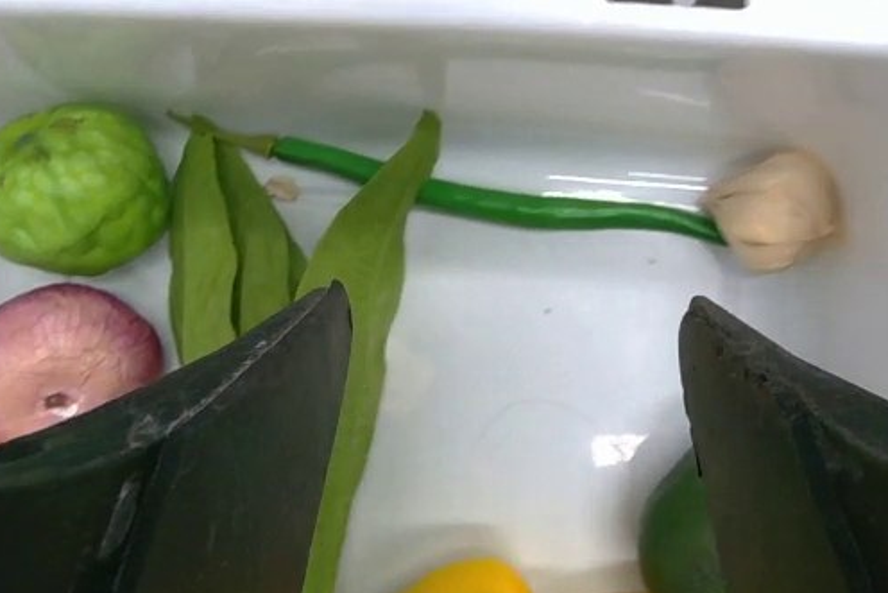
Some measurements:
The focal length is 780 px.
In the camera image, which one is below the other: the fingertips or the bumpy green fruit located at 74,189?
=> The fingertips appear below the bumpy green fruit located at 74,189 in the camera image.
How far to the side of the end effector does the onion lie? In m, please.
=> Around 0.179 m left.
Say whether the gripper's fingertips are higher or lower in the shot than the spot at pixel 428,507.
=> In the shot, the gripper's fingertips appear higher than the spot at pixel 428,507.
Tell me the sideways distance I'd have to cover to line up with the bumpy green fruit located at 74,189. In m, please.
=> That's 0.171 m left.
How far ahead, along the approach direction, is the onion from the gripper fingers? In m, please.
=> Something like 0.068 m.
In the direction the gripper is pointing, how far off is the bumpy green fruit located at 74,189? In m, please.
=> 0.113 m forward.
